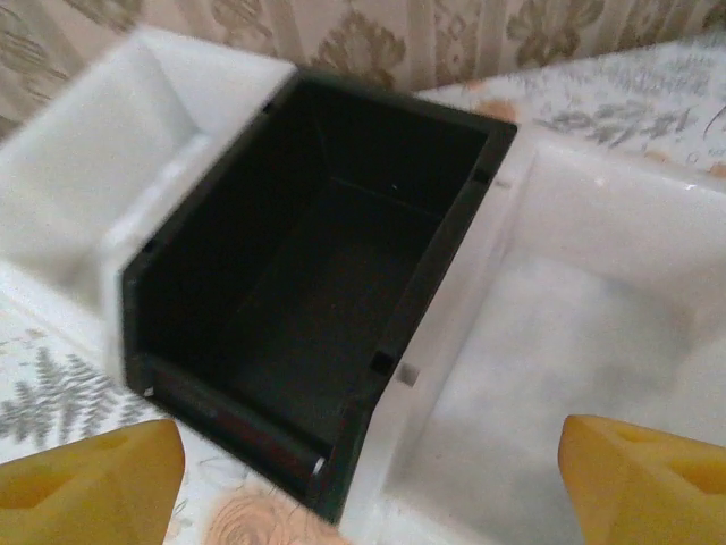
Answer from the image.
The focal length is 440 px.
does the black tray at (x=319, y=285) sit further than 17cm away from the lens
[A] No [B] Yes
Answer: B
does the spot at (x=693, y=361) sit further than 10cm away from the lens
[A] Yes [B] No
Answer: A
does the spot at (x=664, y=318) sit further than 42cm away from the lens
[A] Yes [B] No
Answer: B
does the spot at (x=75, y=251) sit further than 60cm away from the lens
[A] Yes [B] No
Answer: B
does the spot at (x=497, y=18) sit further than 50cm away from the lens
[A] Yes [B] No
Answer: B
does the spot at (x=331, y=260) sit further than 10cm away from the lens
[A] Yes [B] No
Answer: A
